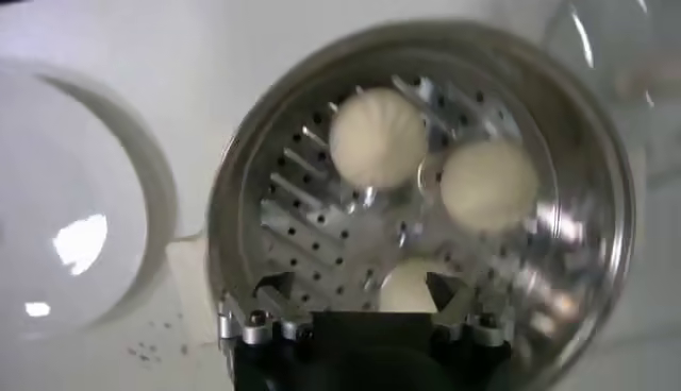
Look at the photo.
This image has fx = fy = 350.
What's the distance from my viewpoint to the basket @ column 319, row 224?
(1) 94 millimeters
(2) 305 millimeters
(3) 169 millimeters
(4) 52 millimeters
(2) 305 millimeters
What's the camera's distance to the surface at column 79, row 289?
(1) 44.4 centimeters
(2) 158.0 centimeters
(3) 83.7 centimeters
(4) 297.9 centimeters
(1) 44.4 centimeters
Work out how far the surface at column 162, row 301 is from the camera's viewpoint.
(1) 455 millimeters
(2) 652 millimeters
(1) 455 millimeters
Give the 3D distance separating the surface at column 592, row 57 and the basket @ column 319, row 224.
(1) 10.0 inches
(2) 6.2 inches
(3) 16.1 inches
(3) 16.1 inches
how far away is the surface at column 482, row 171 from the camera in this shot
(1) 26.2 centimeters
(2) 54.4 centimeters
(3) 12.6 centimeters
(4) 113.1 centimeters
(1) 26.2 centimeters
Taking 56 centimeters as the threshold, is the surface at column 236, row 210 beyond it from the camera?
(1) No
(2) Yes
(1) No
